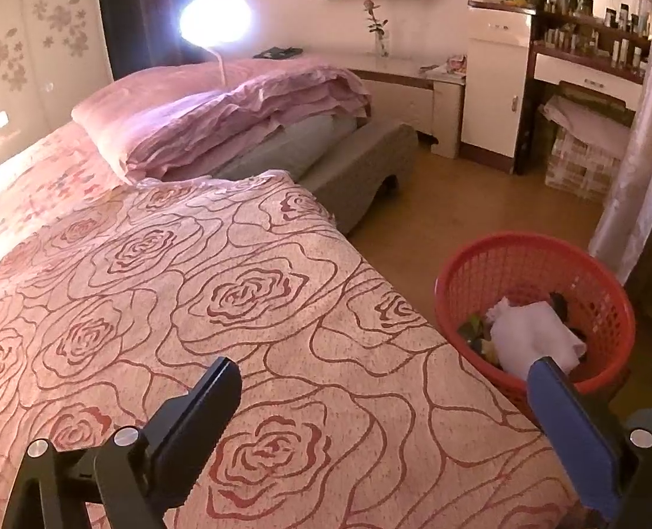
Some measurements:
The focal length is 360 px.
Is a rose-patterned bed cover visible?
Answer:
Yes.
Could you estimate how far the point at [480, 421] is from the camera?
Answer:
~183 mm.
What distance is the basket at [536, 261] from the camera at? Write missing for anything that's not in the picture.
Answer:
~372 mm.
The point at [487, 354]: less than 200 mm from camera?
Answer:
No.
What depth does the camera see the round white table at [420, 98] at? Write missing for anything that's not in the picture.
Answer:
missing
